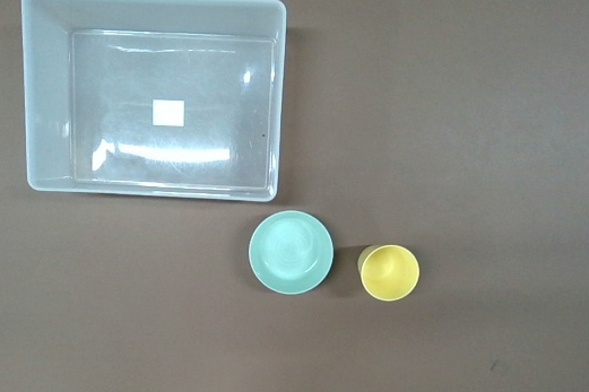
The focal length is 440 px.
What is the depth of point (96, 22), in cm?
58.8
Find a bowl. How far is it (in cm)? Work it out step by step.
Position in the image: (289, 253)
Edge pixels: (249, 252), (334, 252)
Apparent size = 334 - 249 = 85 px
True size ≈ 12.3 cm
Distance from the camera = focal length · true size / apparent size = 440 · 12.3 / 85 = 63.7 cm
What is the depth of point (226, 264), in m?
0.67
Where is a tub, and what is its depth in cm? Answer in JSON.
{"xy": [50, 97], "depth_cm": 58.7}
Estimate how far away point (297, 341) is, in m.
0.69
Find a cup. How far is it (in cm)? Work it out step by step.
Position in the image: (388, 273)
Edge pixels: (389, 245), (389, 301)
Apparent size = 301 - 245 = 56 px
True size ≈ 7.8 cm
Distance from the camera = focal length · true size / apparent size = 440 · 7.8 / 56 = 61.3 cm
